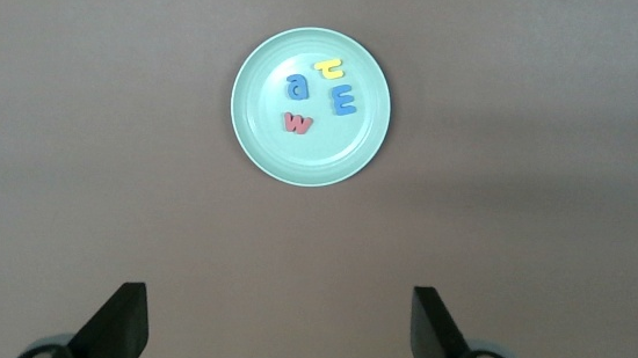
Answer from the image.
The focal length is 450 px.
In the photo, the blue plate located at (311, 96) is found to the right of the gripper.
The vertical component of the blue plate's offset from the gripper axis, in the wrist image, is 3 inches up.
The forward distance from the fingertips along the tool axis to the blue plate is 17 inches.
